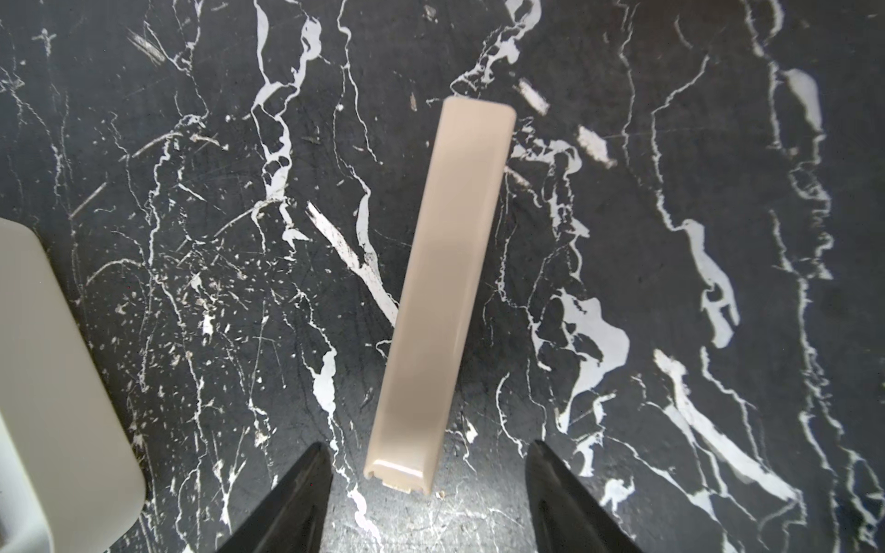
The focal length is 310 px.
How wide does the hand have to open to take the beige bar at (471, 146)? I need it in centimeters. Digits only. 2.6
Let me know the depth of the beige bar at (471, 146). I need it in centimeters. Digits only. 11.0
